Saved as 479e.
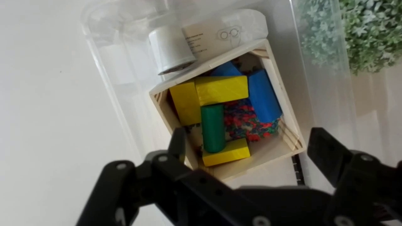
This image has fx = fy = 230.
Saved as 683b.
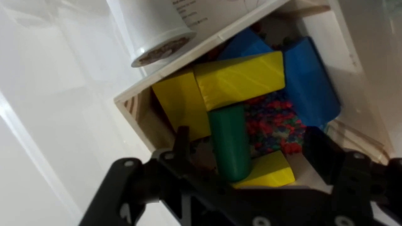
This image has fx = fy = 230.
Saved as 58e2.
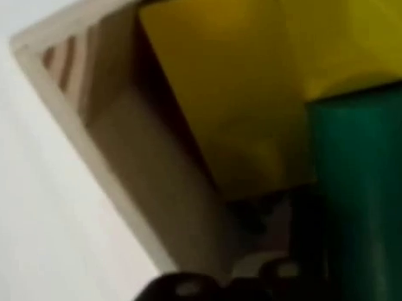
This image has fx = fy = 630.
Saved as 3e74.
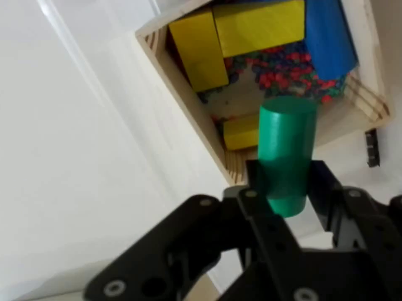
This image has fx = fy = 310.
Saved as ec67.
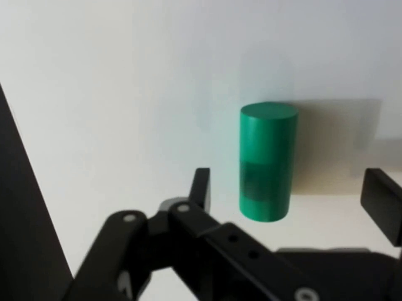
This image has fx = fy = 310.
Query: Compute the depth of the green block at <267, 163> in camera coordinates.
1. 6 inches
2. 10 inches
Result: 1
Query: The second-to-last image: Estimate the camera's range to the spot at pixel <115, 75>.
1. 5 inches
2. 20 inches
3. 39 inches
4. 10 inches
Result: 4
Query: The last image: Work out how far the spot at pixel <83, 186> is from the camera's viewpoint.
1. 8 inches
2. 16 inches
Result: 1
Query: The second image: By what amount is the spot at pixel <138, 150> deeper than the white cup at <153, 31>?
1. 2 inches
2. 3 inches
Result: 2
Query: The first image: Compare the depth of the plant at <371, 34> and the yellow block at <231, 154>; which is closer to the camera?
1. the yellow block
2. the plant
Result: 2
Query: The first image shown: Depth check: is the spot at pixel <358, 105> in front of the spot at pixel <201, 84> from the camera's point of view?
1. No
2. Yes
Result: 1
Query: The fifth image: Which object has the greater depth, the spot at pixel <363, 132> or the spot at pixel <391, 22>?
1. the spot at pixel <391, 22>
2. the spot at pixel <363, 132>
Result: 2
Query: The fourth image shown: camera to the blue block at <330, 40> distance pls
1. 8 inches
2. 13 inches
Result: 1
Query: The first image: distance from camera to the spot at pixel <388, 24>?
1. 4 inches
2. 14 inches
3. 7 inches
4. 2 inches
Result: 3
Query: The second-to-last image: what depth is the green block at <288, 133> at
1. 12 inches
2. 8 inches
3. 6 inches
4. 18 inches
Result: 3
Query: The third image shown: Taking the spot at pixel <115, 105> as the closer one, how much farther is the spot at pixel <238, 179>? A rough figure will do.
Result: 1 inch
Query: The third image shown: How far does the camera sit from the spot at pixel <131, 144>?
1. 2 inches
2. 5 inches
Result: 2
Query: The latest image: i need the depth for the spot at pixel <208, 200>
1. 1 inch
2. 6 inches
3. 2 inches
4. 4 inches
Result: 2
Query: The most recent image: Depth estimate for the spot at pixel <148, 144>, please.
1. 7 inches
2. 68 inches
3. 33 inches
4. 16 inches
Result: 1
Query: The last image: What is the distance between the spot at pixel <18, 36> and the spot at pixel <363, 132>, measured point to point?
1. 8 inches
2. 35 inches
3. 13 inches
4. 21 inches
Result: 1
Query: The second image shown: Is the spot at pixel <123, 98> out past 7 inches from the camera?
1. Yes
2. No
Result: 2
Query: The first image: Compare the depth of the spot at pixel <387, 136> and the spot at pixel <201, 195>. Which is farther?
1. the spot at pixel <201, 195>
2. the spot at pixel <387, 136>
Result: 2
